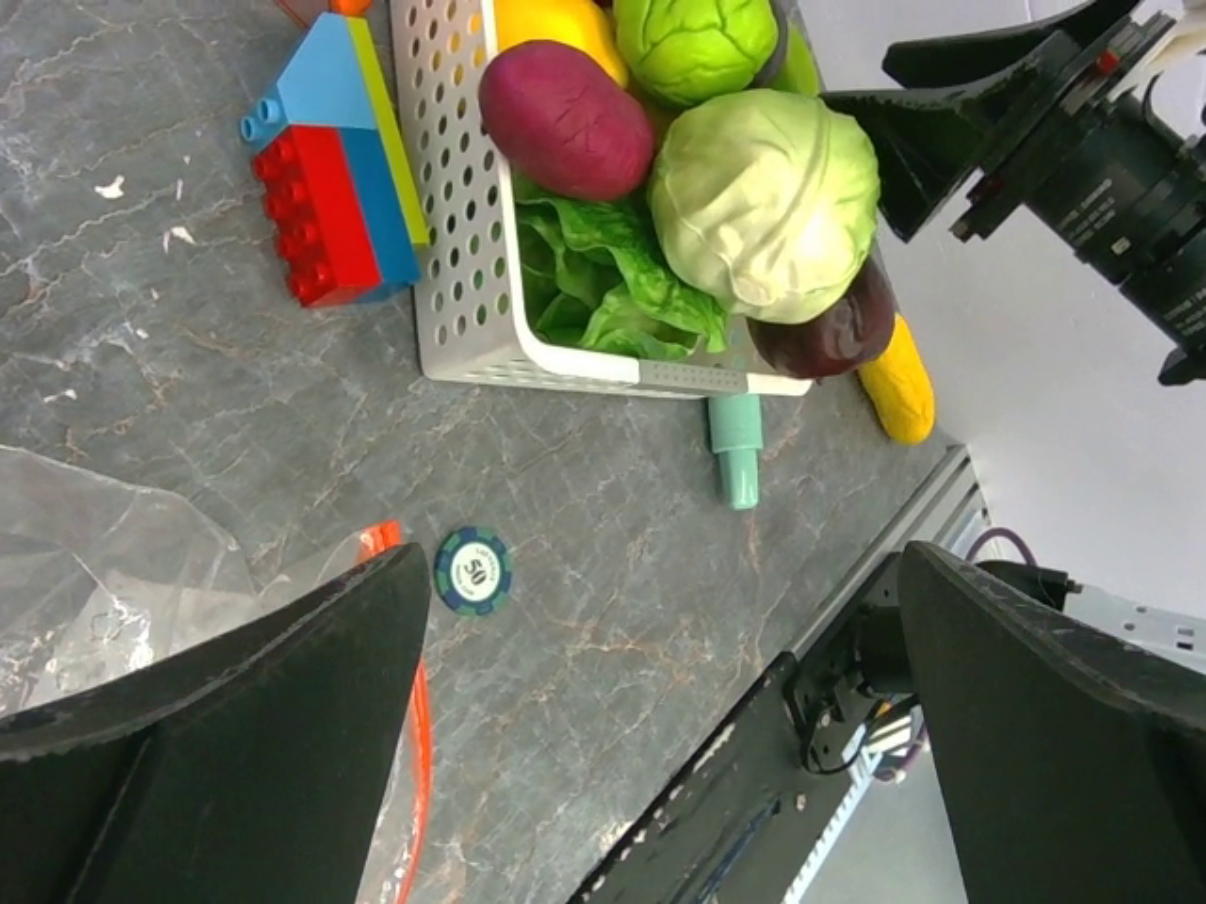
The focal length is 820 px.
With the yellow corn cob as reference, camera depth of the blue chip: closer.
Carrying the yellow corn cob to the blue block at (362, 142) means a horizontal move to the left in the frame.
Considering only the image's vertical axis, the way the yellow corn cob lies from the blue block at (362, 142) is down.
Camera depth of the blue block at (362, 142) relative to the yellow corn cob: closer.
Carrying the yellow corn cob to the matte magenta sweet potato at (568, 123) means a horizontal move to the left in the frame.
